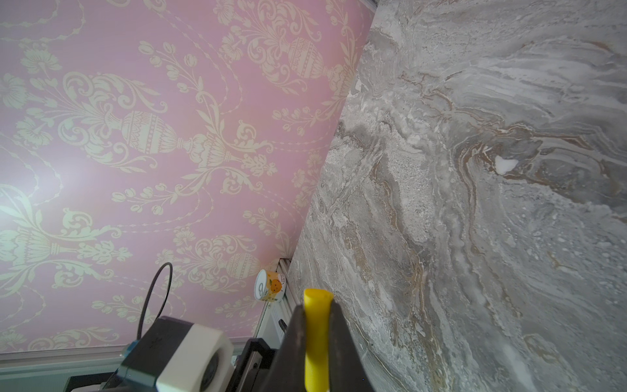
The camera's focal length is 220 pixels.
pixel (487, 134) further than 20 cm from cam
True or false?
True.
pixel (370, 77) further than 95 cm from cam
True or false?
False.
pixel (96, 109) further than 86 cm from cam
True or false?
False.
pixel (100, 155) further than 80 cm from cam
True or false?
False.
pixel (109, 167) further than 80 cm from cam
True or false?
False.
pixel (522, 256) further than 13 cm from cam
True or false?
True.
